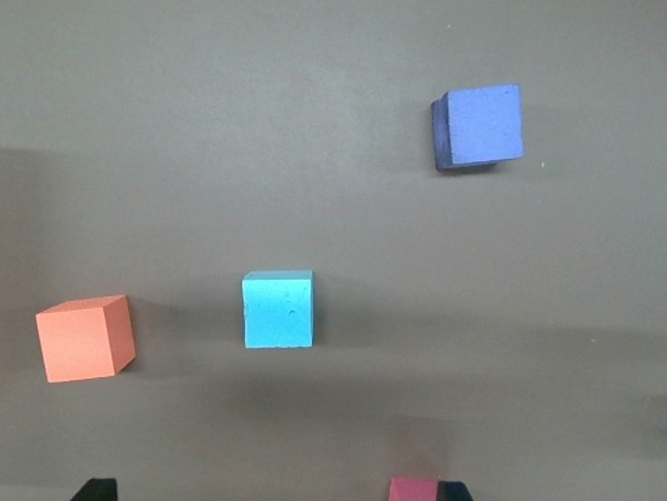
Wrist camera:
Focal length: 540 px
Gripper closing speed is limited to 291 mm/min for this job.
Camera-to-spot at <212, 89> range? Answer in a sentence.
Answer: The depth of the spot at <212, 89> is 49.5cm.
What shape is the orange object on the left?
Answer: A cube
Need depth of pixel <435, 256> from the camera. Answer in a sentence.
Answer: Pixel <435, 256> lies at roughly 51.7cm from the camera.
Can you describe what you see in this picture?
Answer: Several colored blocks sit spread out on a plain gray surface, with one pinkish-red block partly cut off at the bottom edge beside dark gripper tips.
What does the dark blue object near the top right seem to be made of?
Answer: It looks like painted wood.
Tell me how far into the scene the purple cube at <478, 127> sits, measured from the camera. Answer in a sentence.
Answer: Seen from the camera, the purple cube at <478, 127> lies at a depth of 45.1cm.
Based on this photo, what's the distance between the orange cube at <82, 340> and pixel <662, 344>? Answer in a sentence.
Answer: Measured in 3D, the distance from the orange cube at <82, 340> to pixel <662, 344> is 54.6cm.
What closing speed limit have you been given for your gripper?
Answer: 291 mm/min
